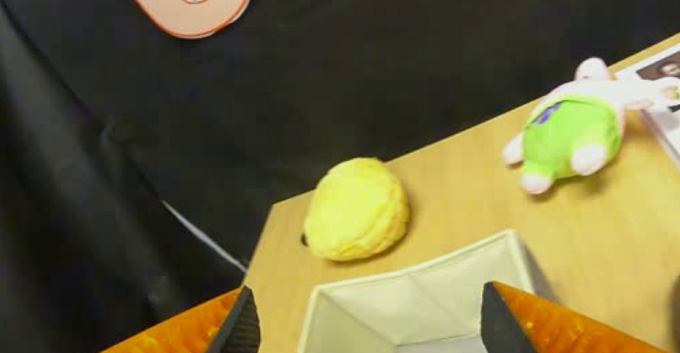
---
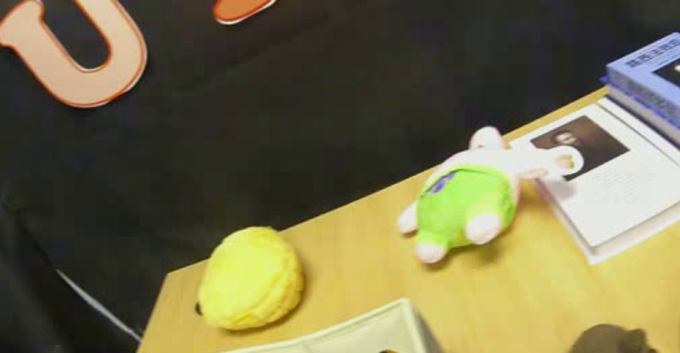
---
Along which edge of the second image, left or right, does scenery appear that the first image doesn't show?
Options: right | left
right
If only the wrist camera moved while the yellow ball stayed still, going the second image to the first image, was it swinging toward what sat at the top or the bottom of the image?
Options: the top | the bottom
the bottom
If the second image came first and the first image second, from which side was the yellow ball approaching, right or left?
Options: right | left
left
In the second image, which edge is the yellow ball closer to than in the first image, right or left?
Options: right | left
left
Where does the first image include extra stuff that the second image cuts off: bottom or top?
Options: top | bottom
bottom
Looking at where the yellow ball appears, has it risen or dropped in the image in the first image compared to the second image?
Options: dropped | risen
risen
